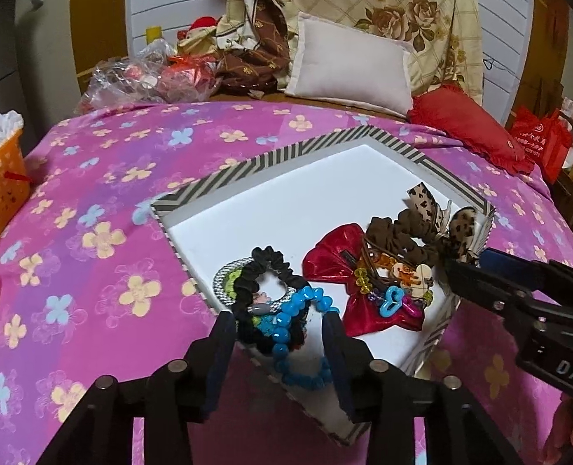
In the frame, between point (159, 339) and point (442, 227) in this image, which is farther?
point (442, 227)

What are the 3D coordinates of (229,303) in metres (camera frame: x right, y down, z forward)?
(-0.038, 0.046, 0.159)

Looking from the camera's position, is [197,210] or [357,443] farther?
[197,210]

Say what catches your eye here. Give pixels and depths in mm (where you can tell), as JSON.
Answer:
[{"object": "blue bead bracelet", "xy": [284, 335]}, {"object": "red cushion", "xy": [473, 121], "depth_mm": 510}, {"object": "brown scrunchie", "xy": [403, 228], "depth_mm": 220}, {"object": "red satin bow", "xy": [329, 253], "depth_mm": 200}, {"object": "black scrunchie", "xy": [267, 265]}, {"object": "leopard bow", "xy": [461, 228], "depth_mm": 167}]

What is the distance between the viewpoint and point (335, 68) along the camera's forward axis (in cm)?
63.9

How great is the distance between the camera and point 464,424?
4.1 centimetres

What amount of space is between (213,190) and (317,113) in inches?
12.63

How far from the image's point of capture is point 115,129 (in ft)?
1.36

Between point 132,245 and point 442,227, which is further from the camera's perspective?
point 442,227

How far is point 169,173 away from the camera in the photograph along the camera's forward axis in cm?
29.6

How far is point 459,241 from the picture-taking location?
168 millimetres

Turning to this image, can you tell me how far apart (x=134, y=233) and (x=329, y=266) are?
18.5 centimetres

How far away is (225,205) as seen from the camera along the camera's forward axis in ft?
0.81

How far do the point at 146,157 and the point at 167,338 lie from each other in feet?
0.93

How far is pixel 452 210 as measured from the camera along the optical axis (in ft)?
0.93

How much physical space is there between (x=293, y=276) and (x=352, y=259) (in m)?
0.05

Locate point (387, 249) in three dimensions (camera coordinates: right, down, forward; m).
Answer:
(0.089, 0.014, 0.212)

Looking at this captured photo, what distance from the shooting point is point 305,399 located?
0.13 meters
